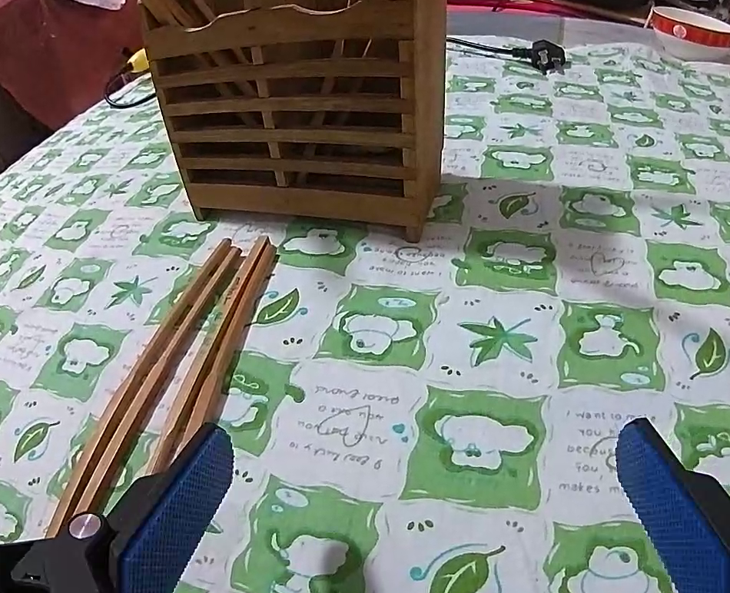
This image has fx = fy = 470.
For this image, determine the depth of point column 630, row 551. (in centimeters) Reply in plain English. Answer: Point column 630, row 551 sits about 11.2 cm away.
Judge whether point column 526, row 178 lies more than 50 cm away from the camera. Answer: no
In this picture, how far from the camera is point column 617, row 23, in centimeters? Reply in plain English. Answer: It's roughly 57.5 cm from the lens.
Depth of point column 316, row 423 from the viewer, in centimeters? Reply in plain English. Answer: Point column 316, row 423 sits about 16.6 cm away.
distance from camera to point column 728, row 538, in centimeters? Reply in plain English. Answer: I'd estimate 5.5 cm.
